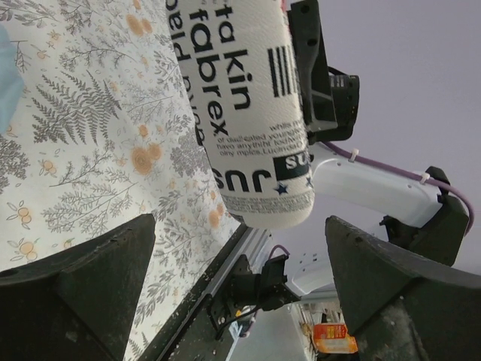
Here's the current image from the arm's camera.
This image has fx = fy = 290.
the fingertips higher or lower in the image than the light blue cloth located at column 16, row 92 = lower
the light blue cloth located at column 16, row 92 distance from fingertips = 31.8 cm
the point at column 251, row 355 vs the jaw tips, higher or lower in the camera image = lower
